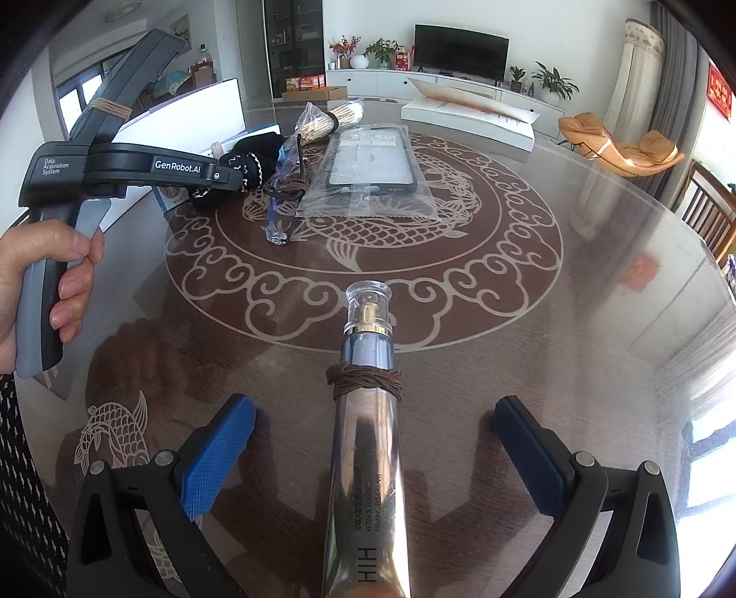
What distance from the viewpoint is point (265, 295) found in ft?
0.496

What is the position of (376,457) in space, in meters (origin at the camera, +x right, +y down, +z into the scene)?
(0.001, 0.048, 0.087)

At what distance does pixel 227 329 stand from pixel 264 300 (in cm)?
2.6

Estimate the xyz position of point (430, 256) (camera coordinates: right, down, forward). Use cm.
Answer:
(3.5, -3.7, 16.9)

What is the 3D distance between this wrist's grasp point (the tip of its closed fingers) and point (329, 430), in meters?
0.029

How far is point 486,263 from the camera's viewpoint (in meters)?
0.166

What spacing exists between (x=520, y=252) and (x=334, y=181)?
151 mm

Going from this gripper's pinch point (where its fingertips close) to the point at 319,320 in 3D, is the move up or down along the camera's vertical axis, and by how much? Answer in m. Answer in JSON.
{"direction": "up", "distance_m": 0.034}

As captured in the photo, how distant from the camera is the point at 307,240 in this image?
0.585 ft

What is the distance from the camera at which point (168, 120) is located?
228 millimetres

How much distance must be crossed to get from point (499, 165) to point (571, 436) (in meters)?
0.286

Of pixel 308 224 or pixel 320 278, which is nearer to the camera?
pixel 320 278

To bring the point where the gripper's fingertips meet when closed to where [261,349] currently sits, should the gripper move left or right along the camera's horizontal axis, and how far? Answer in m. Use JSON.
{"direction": "left", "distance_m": 0.056}

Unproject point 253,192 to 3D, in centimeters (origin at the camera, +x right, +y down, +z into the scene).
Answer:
(-10.7, -11.1, 22.2)

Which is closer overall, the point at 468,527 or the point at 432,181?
the point at 468,527

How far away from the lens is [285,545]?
0.079 metres

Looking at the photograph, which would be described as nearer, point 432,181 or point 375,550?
point 375,550

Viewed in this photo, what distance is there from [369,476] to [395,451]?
0.042 feet

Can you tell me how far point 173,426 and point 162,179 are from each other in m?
0.129

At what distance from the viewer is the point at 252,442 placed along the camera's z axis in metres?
0.104

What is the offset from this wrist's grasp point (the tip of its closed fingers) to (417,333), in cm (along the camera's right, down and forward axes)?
(2.1, -2.8, 0.7)

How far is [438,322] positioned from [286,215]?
0.450 feet

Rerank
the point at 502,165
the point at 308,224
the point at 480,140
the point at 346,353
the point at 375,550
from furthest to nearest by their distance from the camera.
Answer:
the point at 480,140, the point at 502,165, the point at 308,224, the point at 346,353, the point at 375,550

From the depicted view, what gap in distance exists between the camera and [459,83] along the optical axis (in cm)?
183.5

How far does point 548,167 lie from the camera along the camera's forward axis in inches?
11.19

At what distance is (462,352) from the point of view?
0.131 meters

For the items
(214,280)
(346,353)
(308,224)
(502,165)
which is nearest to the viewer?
(346,353)
